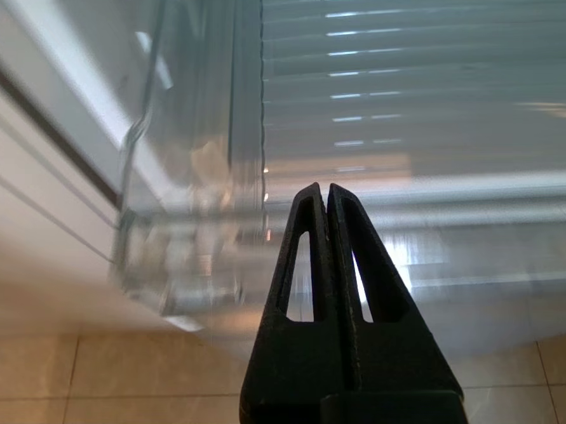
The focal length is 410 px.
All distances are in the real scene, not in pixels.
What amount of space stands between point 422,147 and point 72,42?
0.263m

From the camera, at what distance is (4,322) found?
95.1 centimetres

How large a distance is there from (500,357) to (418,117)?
949 millimetres

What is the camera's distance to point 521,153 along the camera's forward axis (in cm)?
34.2

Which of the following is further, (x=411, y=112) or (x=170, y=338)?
(x=170, y=338)

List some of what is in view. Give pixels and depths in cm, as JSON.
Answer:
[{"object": "ribbed floor", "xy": [453, 95], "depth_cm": 35.3}]

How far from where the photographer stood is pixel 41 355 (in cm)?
113.9

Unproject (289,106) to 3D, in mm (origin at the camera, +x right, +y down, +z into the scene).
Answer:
(6, -90, 351)

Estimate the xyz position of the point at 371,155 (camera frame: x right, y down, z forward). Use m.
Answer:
(0.074, -0.048, 0.347)

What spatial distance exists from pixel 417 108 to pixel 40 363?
1203 mm

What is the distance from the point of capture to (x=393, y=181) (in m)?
0.340

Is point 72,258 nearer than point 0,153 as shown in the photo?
No

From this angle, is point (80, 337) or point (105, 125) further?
point (80, 337)

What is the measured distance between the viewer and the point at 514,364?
1048mm

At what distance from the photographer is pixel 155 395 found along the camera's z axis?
3.541 ft

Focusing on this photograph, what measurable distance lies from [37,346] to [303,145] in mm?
1143

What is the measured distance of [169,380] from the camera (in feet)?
3.582

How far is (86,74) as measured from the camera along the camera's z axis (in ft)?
0.767
